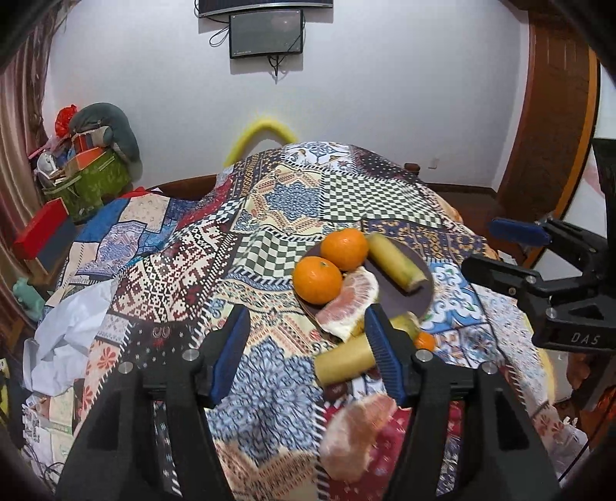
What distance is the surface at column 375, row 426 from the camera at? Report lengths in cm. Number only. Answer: 16.7
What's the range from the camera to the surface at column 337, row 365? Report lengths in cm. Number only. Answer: 20.7
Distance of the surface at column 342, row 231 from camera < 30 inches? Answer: Yes.
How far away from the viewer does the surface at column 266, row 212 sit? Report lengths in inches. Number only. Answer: 17.9
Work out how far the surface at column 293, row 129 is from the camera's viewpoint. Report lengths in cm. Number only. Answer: 132.9
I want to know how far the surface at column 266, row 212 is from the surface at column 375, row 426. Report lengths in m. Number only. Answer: 0.399
